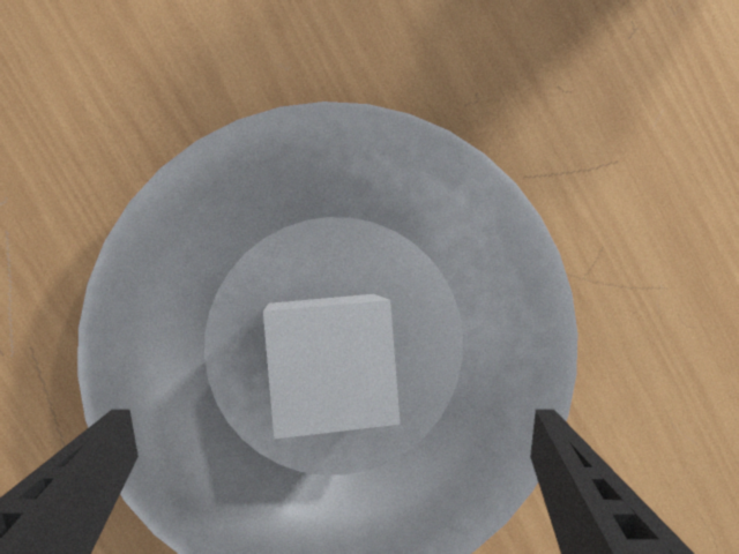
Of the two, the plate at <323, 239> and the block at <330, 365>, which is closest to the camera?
The block is the nearer one.

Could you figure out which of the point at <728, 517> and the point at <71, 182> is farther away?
The point at <728, 517> is deeper.

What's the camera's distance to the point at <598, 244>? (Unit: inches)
8.0 in from the camera.

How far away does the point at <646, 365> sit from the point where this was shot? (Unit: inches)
I'd say 8.2 in.

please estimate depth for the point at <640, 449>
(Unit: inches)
About 8.2 in from the camera.

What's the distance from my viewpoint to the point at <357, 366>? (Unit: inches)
Roughly 6.2 in.

